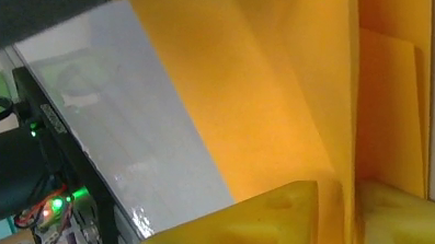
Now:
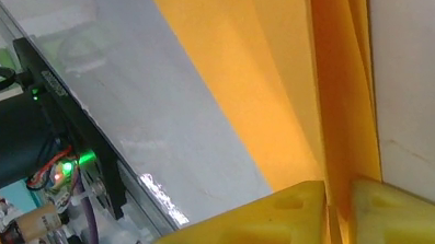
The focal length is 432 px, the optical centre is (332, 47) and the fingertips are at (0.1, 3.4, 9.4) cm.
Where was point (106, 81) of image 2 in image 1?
[103, 117]
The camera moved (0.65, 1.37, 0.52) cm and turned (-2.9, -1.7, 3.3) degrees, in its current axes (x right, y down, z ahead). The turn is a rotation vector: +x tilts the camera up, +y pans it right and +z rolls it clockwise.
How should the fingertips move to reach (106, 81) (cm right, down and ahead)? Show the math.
Same point in image 1: (103, 117)
Lens distortion: small
With the camera's turn undone = (103, 117) rotated by (2.9, 1.7, -3.3) degrees = (124, 106)
Parallax in y = 106 - 81 = 25 px
Pixels from centre = 106 - 47 = 59 px
Depth = (focal length * move down - pixels from centre * move ahead) / parallax = (432 * 1.37 - 59 * 0.52) / 25 = (591.84 - 30.68) / 25 = 561.16 / 25 = 22.4 cm
Right of the camera = (x - centre x) * depth / focal length = (106 - 332) * 22.4 / 432 = -11.7 cm
Down from the camera = (y - centre y) * depth / focal length = (81 - 47) * 22.4 / 432 = 1.8 cm
From the fingertips = (right, down, depth) - fingertips = (-11.7, 1.8, 22.4) - (0.1, 3.4, 9.4) = (-11.8, -1.6, 13.0) cm
Between the fingers? no
